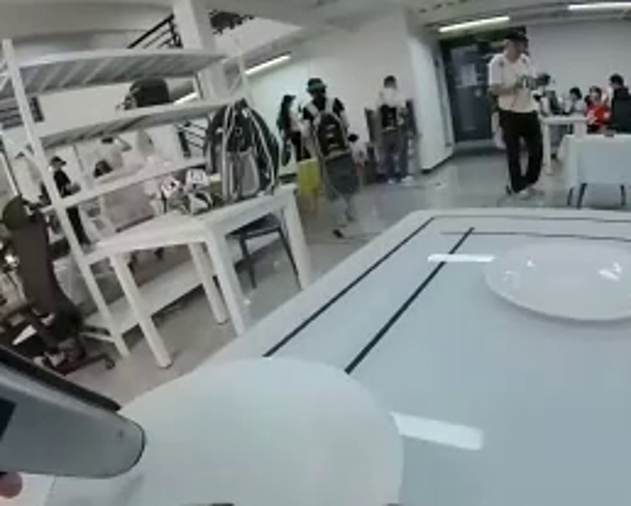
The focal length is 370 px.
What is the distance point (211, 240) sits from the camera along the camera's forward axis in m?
1.274

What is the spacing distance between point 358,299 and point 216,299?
2.051 meters

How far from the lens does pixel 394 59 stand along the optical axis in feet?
17.599

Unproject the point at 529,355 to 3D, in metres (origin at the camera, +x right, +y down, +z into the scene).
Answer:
(0.139, 0.062, 0.213)

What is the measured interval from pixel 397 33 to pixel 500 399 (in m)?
6.160

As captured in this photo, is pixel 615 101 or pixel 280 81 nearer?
pixel 615 101

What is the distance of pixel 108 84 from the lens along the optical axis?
8.969ft

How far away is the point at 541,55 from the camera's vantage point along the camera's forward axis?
5413 mm

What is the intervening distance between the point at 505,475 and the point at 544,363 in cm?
9.3

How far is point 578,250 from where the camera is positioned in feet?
1.075

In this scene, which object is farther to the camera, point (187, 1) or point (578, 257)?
point (187, 1)

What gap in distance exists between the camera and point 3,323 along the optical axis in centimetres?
170.7

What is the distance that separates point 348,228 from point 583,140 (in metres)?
2.271

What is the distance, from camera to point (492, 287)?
29.4 centimetres

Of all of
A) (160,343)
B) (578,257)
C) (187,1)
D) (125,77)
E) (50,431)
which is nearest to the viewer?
(50,431)

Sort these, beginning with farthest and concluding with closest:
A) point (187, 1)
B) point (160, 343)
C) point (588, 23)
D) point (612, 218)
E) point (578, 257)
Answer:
point (588, 23)
point (187, 1)
point (160, 343)
point (612, 218)
point (578, 257)

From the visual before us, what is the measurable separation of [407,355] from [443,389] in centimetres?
4.5

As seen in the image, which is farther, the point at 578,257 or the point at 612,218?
the point at 612,218

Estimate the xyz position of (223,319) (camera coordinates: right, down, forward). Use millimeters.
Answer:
(-606, 426, 2366)

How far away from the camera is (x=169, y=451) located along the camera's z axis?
147 mm

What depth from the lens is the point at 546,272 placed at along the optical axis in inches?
12.09

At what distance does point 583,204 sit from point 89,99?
7.923 metres

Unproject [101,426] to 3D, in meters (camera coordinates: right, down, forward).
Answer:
(-0.083, 0.064, 0.120)
